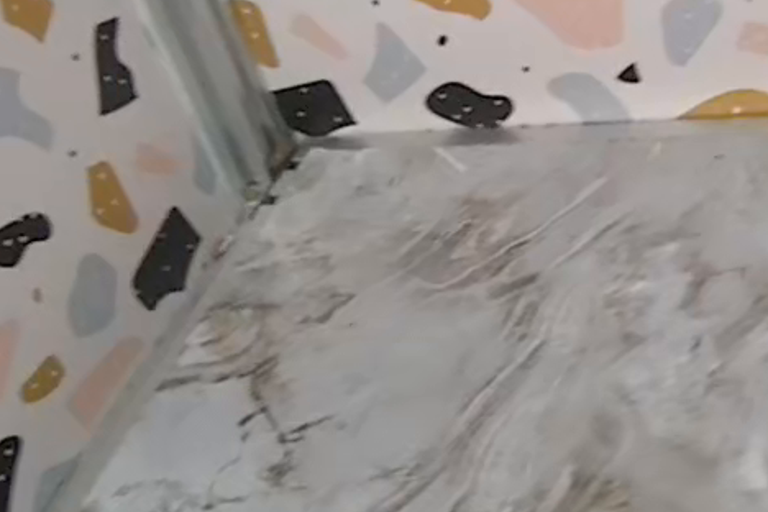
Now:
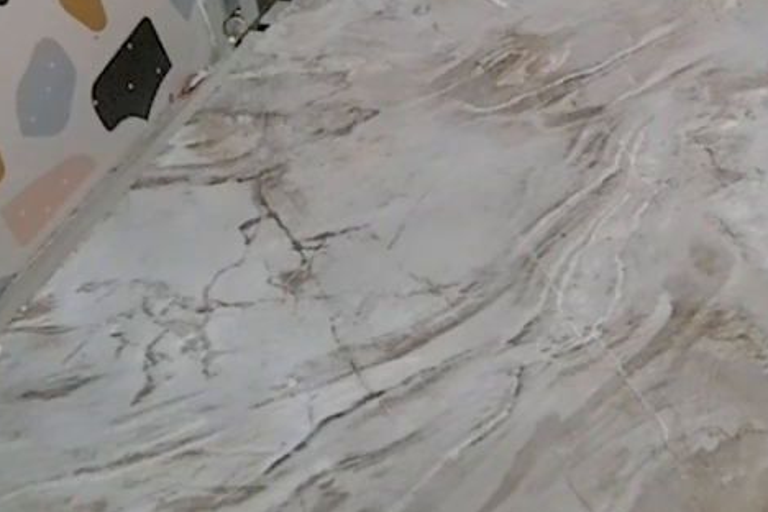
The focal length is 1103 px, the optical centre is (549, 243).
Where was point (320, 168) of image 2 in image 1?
[304, 358]
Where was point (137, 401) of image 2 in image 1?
out of view
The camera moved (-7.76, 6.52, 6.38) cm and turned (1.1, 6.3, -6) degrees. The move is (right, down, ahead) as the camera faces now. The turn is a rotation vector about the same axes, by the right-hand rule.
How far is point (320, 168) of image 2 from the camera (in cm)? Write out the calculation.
In image 1: (304, 358)
Lens distortion: small, but non-square pixels can throw off triangulation
Estimated depth ≈ 38.9 cm
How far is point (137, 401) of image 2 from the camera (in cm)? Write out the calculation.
In image 1: out of view, so can't triangulate
Estimated depth ≈ 30.6 cm
